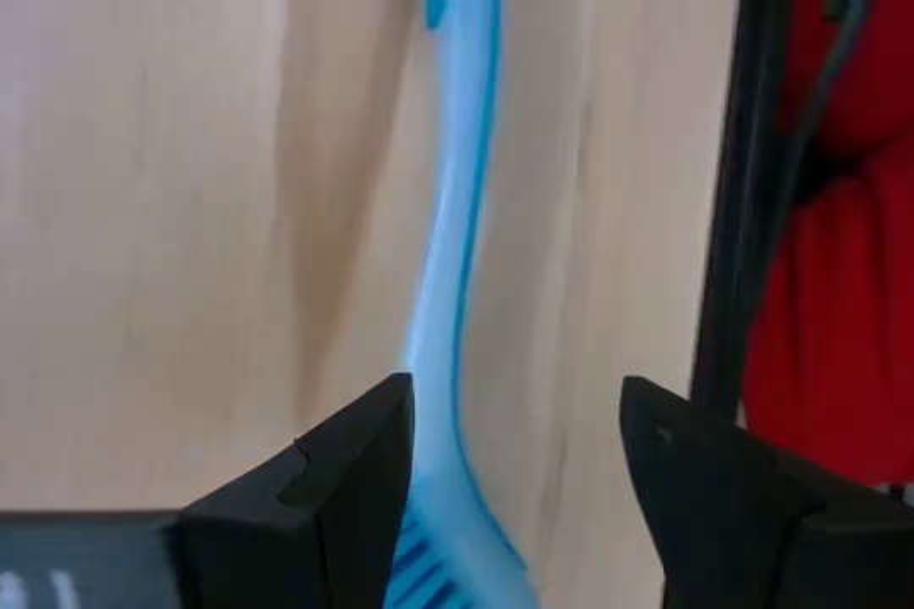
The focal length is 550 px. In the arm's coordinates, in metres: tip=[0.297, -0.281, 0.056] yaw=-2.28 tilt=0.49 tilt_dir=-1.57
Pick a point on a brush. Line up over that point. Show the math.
Brush: pixel (449, 254)
Where the gripper would land: (452, 373)
Gap right in the picture ≈ -0.002 m
Gap up in the picture ≈ 0.033 m
Picture right, in the arm's axes = (cos(yaw), sin(yaw)) = (cos(-2.28), sin(-2.28)) = (-0.651, -0.759)
Picture up, in the arm's axes = (-sin(yaw), cos(yaw)) = (0.759, -0.651)
Move = gap right × picture right + gap up × picture up = -0.002 × (-0.651, -0.759) + 0.033 × (0.759, -0.651) = (0.026, -0.020) m
Target = tip + move = (0.297, -0.281) + (0.026, -0.020) = (0.323, -0.301) m
Distance to move = √(0.026² + (-0.020)²) = 0.033 m
Lined up before moving (within 0.02 m)? 0.033 ≥ 0.02, so no
